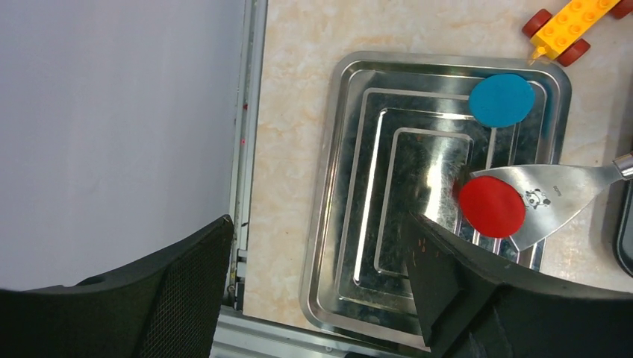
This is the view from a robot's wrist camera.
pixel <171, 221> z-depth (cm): 37.9
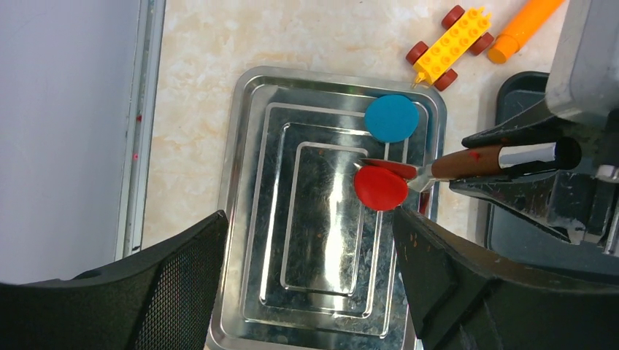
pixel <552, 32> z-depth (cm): 39.5
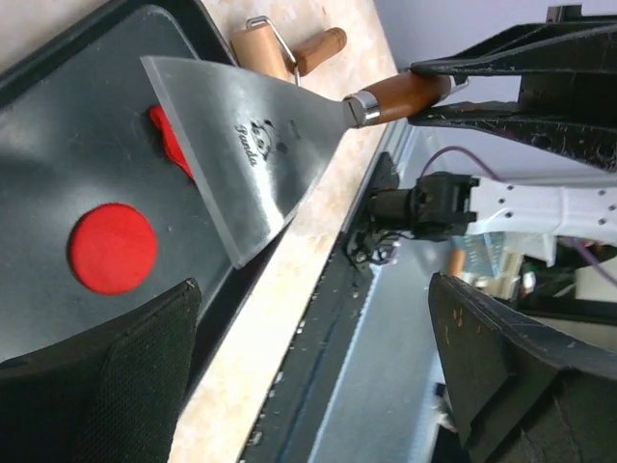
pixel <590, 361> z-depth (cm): 7.2
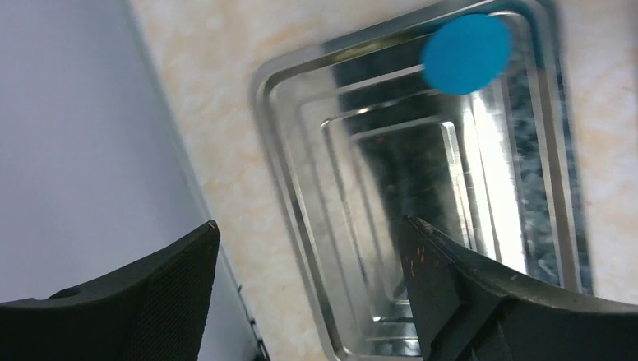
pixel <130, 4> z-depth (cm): 37.6
